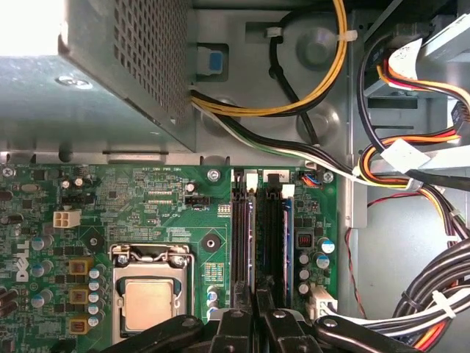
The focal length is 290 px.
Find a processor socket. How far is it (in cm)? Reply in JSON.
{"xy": [150, 301], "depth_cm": 17.9}
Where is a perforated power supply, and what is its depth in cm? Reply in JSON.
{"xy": [110, 73], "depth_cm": 6.2}
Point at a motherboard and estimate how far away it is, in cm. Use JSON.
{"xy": [147, 205], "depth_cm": 18.6}
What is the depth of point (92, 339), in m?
0.18
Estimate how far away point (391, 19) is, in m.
0.16
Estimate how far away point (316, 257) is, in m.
0.18
